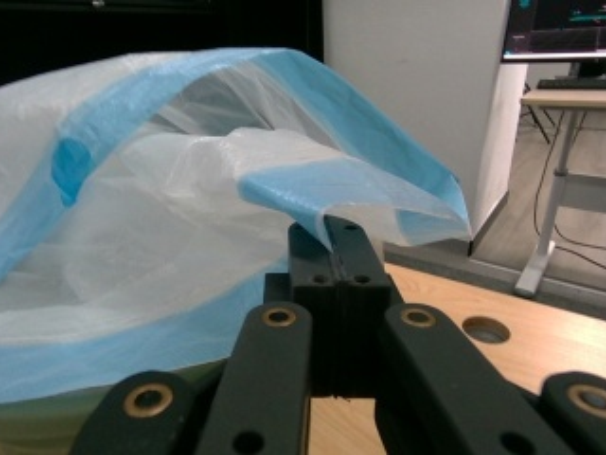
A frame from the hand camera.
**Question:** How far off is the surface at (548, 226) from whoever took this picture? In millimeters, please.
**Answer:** 1743 millimeters

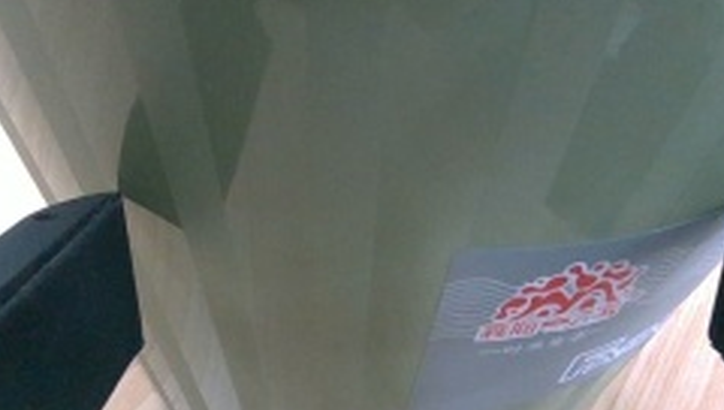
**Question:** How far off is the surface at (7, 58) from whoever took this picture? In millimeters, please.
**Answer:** 106 millimeters

